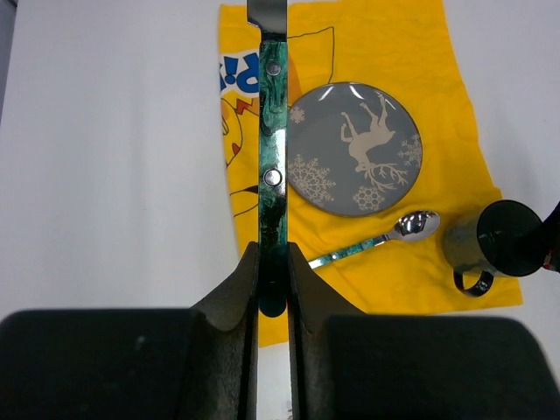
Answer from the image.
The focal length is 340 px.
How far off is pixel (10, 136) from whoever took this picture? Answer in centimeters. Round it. approx. 52 centimeters
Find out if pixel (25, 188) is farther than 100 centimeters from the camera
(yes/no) no
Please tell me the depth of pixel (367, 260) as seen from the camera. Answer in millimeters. approx. 474 millimeters
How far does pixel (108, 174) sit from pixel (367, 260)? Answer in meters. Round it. approx. 0.40 meters
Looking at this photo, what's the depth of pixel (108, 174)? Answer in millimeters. approx. 509 millimeters
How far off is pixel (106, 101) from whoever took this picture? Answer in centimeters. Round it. approx. 54 centimeters
